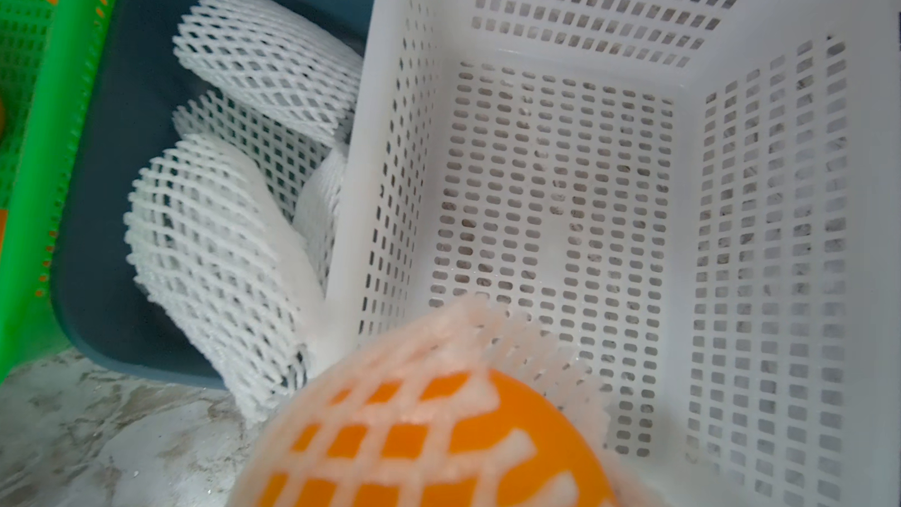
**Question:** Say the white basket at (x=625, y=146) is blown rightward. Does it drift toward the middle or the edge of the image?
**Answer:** The edge

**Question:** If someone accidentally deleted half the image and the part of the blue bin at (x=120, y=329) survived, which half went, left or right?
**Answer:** Right

